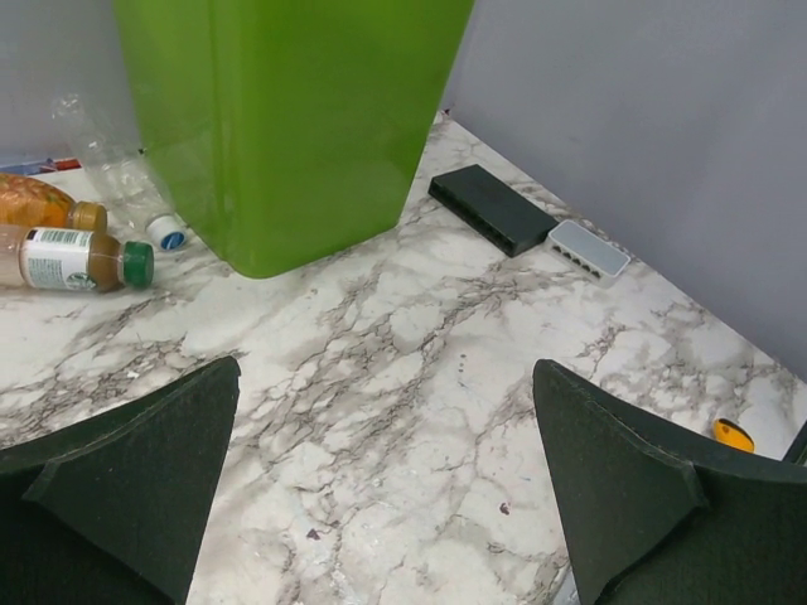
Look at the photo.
Do you disagree or agree: the gripper isn't to the right of the white cap at (x=167, y=233) in the wrist camera image.
A. agree B. disagree
Answer: B
Discarding the one that sits higher in the picture, which of the marble or the bottle at (x=40, y=257) is kept?
A. the bottle B. the marble
Answer: B
A tray lid slides in from the camera's right side. Which is hidden last: the marble or the white cap at (x=167, y=233)?
A. the white cap B. the marble
Answer: A
If the marble were moved to the other side of the bottle at (x=40, y=257), which way would it travel in the picture, left or right?
A. left B. right
Answer: A
Is the claim 'the bottle at (x=40, y=257) is not on the left side of the photo' correct?
A. no B. yes
Answer: A
